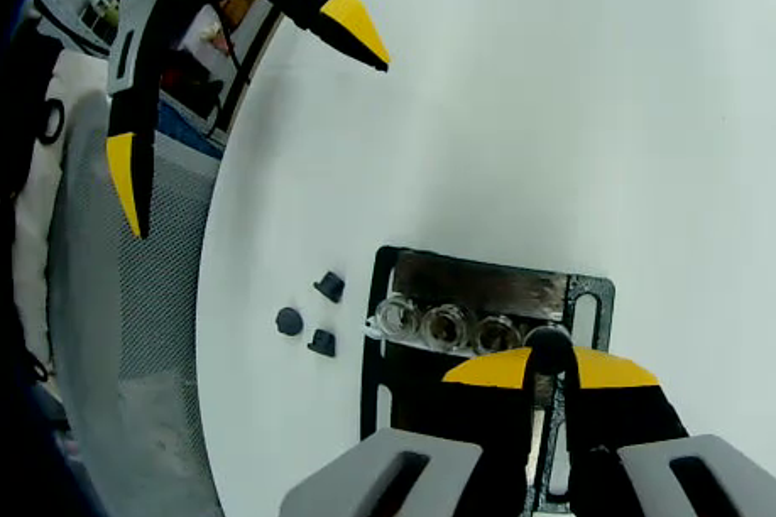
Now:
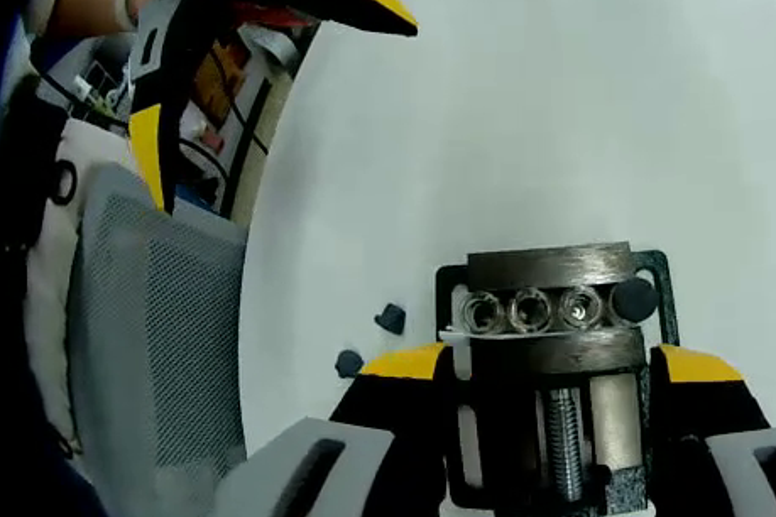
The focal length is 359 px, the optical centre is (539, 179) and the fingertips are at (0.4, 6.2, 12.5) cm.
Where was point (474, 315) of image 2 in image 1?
[395, 314]
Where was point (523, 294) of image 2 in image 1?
[439, 312]
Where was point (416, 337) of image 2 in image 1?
[351, 310]
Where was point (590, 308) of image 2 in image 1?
[505, 337]
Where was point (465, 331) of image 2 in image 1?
[381, 331]
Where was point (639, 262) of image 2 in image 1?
[585, 288]
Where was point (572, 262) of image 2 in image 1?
[502, 286]
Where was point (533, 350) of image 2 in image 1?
[441, 361]
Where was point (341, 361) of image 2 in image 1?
[281, 316]
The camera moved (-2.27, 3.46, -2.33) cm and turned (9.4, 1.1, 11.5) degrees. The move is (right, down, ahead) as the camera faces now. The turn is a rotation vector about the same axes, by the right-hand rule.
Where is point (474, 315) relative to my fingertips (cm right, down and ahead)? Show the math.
In image 1: (395, 314)
Lens distortion: too large to triangulate
Estimated depth ~ 15.4 cm
Right of the camera ~ -3.0 cm
Down from the camera ~ 6.2 cm
Offset = (right, down, depth) - fingertips = (-3.0, 6.2, 15.4) - (0.4, 6.2, 12.5) = (-3.4, 0.0, 2.9) cm
If I closed now, would that point be between the fingertips? no
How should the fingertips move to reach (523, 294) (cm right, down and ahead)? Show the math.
In image 1: (439, 312)
Lens distortion: small
With the camera's turn undone = (439, 312) rotated by (-9.4, -1.1, -11.5) degrees = (460, 405)
Parallax in y = 405 - 294 = 111 px
Pixels from centre = 405 - 179 = 226 px
Depth = (focal length * move down - pixels from centre * move ahead) / parallax = (359 * 3.46 - 226 * (-2.33)) / 111 = (1242.14 - (-526.58)) / 111 = 1768.72 / 111 = 15.9 cm
Right of the camera ~ -0.7 cm
Down from the camera ~ 5.3 cm
Offset = (right, down, depth) - fingertips = (-0.7, 5.3, 15.9) - (0.4, 6.2, 12.5) = (-1.1, -0.9, 3.4) cm
If I closed now, would that point be between the fingertips? no
